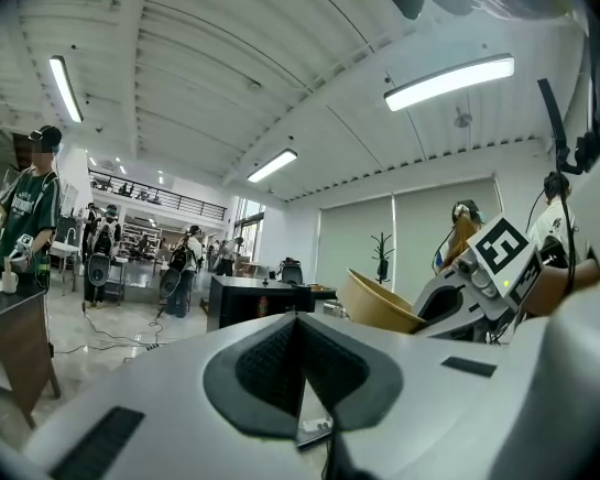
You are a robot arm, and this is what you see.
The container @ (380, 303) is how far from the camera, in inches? 7.7
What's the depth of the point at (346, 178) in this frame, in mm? 2956
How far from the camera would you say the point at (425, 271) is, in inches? 88.0
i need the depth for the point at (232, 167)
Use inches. 109.1
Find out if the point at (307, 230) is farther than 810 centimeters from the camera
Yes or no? No.
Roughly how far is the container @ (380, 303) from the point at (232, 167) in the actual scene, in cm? 323.3
